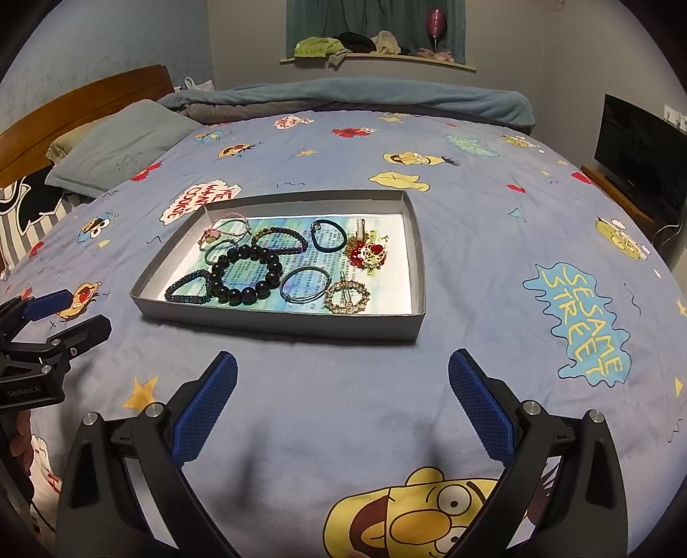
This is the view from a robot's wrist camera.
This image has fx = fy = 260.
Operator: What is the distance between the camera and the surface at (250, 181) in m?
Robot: approx. 0.458m
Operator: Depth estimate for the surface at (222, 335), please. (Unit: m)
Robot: approx. 0.214m
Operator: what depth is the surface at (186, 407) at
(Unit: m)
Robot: approx. 0.067m
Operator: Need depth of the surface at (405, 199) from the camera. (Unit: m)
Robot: approx. 0.299m
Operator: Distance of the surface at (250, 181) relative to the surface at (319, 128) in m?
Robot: approx. 0.419m
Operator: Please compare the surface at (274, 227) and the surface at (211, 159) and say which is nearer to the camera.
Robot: the surface at (274, 227)
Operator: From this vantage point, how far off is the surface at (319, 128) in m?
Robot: approx. 0.736m
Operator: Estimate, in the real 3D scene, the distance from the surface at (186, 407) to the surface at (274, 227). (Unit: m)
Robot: approx. 0.284m
